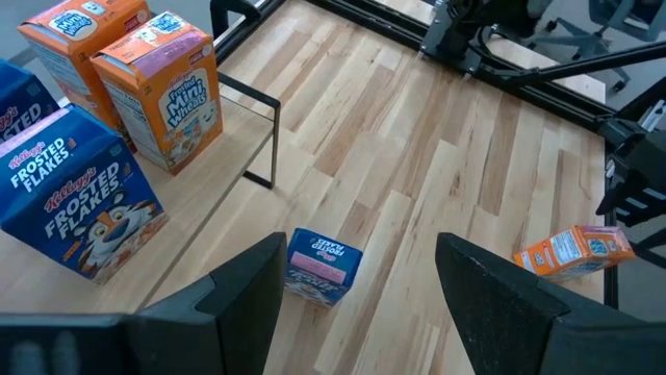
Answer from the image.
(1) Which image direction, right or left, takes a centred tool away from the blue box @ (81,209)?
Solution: Right.
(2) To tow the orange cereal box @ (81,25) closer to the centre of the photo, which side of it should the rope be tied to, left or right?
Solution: Right.
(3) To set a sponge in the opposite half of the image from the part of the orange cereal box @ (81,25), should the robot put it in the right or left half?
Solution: Right.
